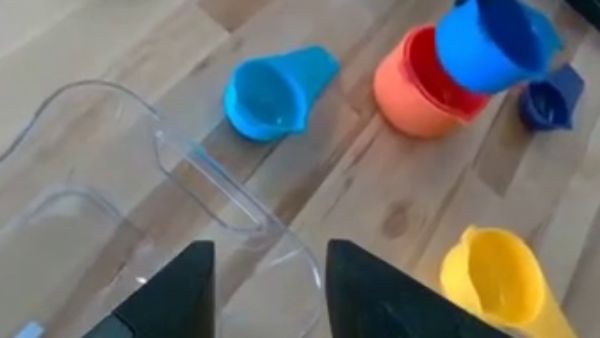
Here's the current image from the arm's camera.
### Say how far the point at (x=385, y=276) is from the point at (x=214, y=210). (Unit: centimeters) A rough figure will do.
32 centimeters

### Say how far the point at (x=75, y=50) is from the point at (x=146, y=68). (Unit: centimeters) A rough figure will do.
5 centimeters

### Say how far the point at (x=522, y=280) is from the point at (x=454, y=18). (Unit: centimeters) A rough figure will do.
20 centimeters

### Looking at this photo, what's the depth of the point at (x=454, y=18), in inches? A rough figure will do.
17 inches

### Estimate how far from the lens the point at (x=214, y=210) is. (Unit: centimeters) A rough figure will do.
40 centimeters

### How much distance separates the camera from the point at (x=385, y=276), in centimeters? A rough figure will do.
9 centimeters

